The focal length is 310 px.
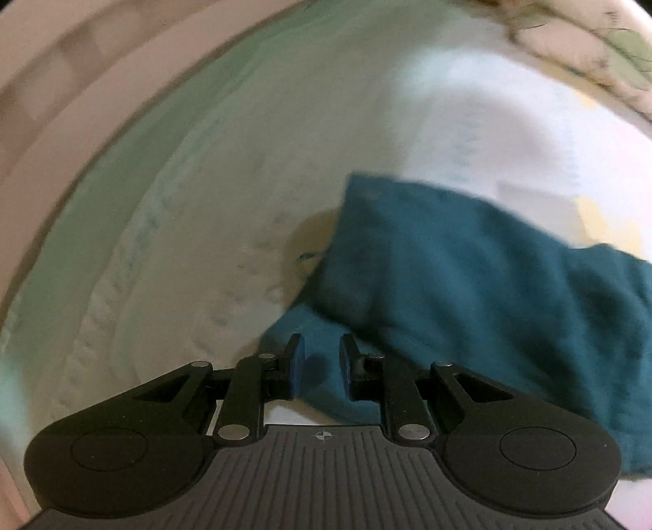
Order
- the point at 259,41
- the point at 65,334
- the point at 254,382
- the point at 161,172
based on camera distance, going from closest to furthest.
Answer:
the point at 254,382, the point at 65,334, the point at 161,172, the point at 259,41

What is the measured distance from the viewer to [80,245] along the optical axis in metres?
0.299

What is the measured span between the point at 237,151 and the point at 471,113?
0.282 m

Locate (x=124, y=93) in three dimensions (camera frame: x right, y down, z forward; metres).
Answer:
(-0.303, -0.264, 0.338)

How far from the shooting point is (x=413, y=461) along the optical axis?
1.98 inches

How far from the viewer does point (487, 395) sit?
0.243ft

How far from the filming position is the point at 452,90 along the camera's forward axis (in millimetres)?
339

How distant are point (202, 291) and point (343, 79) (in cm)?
32.7

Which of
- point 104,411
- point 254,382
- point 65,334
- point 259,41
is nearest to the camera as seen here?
point 104,411

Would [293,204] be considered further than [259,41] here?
No

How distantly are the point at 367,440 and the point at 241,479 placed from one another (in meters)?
0.028

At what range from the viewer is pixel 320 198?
271mm

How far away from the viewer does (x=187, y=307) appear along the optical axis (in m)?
0.236

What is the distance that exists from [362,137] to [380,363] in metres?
0.267

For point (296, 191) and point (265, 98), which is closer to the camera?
point (296, 191)

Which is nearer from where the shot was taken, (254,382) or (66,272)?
(254,382)

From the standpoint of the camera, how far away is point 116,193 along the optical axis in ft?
1.060

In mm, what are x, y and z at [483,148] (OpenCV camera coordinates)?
(170, -128, 285)

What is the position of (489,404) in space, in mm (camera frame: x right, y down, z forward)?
(42, 35, 65)

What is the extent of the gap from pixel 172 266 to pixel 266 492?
25.4 cm

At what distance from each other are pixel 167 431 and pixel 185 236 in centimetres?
24.5

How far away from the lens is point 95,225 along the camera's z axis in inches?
12.08

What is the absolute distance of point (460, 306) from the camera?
0.175 m
